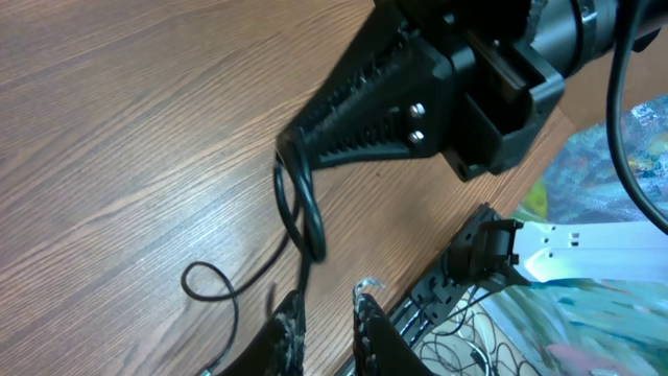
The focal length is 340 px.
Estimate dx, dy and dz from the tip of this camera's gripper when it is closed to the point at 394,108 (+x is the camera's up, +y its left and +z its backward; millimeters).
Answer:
(67, -26, -46)

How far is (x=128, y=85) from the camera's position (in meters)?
0.50

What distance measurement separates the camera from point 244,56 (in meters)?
0.58

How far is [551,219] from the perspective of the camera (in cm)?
106.1

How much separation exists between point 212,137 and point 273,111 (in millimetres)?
110

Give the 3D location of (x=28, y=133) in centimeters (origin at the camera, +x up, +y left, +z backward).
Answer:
(7.2, 39.6, -43.5)

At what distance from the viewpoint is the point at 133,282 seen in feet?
1.38

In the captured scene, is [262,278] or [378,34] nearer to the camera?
[378,34]

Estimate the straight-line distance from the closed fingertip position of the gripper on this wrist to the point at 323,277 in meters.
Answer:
0.42

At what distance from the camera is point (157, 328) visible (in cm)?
41.6

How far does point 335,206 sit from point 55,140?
15.53 inches

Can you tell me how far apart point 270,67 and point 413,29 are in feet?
1.63

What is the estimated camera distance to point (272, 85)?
1.900ft

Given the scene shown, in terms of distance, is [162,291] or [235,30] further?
[235,30]

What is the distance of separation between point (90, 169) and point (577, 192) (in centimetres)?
112.9

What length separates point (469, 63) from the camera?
12.6 cm

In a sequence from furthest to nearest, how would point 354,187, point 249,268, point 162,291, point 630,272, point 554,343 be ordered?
point 554,343
point 354,187
point 249,268
point 162,291
point 630,272

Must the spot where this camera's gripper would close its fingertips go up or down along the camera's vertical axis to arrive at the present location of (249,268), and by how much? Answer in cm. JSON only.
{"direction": "down", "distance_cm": 7.9}

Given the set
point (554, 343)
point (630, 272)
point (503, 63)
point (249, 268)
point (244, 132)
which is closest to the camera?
point (503, 63)

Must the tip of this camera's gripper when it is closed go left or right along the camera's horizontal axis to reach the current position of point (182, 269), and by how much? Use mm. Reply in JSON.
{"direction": "left", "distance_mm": 200}

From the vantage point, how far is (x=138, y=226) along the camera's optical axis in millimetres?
444

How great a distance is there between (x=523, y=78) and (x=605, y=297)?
1.30 m

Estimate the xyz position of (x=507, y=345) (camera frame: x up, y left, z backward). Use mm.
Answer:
(-726, -801, -1558)

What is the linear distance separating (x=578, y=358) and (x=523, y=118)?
1.67 m

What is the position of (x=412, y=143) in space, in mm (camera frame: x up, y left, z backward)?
(21, -37, -162)

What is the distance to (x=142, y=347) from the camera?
15.94 inches

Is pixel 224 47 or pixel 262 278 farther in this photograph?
pixel 224 47
